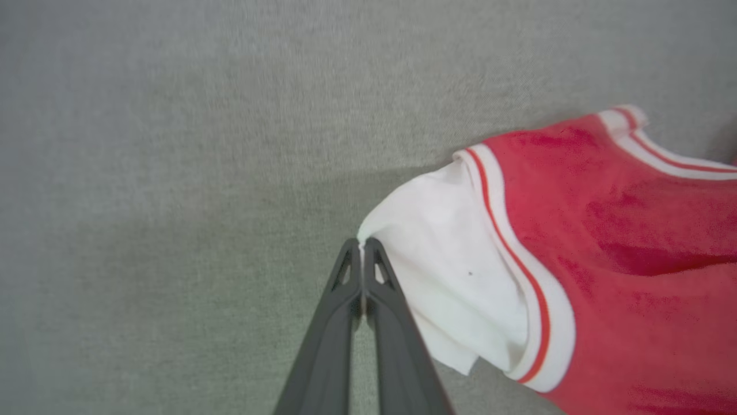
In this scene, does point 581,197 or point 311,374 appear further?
point 581,197

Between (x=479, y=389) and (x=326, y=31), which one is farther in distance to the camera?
(x=326, y=31)

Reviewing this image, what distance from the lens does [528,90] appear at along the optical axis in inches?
6.95

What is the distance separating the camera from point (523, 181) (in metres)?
0.147

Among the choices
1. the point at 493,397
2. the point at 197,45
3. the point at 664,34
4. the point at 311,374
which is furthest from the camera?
the point at 664,34

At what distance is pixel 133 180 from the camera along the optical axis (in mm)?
152

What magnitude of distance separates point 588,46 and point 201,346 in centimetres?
30.2

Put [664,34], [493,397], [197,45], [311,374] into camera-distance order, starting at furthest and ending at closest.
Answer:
1. [664,34]
2. [197,45]
3. [493,397]
4. [311,374]

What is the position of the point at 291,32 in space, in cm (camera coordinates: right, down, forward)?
(-4.7, -10.5, 17.7)

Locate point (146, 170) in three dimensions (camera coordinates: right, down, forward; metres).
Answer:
(-0.121, -0.015, 0.153)

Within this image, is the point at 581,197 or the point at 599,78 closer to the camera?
the point at 581,197

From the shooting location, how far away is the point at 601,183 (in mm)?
153

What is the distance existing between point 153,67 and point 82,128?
5.4cm

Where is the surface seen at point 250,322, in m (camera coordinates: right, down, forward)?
(-0.059, 0.063, 0.141)

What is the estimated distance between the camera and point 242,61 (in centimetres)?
17.0

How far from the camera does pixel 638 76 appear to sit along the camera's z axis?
188 millimetres

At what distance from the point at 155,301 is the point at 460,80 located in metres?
0.210

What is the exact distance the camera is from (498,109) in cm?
17.2

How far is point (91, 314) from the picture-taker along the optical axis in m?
0.138

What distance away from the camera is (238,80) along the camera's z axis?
16.7 cm

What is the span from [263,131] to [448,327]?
0.456 feet

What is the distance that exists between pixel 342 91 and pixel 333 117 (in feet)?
0.058
